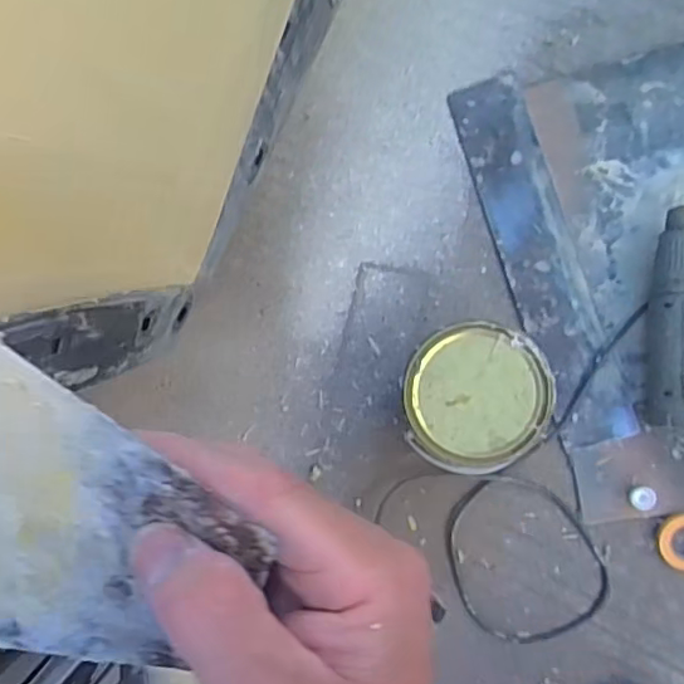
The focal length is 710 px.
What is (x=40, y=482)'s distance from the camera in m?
0.183

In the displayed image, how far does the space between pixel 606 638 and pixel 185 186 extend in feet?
2.381

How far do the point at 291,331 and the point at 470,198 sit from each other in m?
0.276

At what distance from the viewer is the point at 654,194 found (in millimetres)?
841

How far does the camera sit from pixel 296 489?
17.4cm

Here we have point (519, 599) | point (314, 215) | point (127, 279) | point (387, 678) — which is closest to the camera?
point (387, 678)

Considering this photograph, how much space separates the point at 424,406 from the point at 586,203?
339mm

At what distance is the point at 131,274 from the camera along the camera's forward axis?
378 millimetres

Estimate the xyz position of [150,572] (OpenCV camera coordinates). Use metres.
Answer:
(-0.048, 0.058, 0.172)

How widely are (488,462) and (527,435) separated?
4.9cm

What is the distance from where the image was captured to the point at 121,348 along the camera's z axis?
42.9cm

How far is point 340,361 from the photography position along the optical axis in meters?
0.887

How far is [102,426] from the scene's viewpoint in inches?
6.50

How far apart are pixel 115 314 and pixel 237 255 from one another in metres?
0.511

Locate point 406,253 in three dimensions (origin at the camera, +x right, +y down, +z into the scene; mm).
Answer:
(80, -108, 890)

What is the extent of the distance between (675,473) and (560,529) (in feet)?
0.479

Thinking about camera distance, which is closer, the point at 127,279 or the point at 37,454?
the point at 37,454

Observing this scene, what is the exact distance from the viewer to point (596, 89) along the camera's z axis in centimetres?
86.5

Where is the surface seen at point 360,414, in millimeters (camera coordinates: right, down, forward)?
(22, 91, 872)

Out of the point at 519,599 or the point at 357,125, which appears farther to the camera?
the point at 357,125

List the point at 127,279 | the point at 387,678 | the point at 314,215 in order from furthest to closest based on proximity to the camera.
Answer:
the point at 314,215 > the point at 127,279 > the point at 387,678

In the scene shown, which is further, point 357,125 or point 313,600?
point 357,125

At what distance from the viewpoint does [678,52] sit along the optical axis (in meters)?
0.859
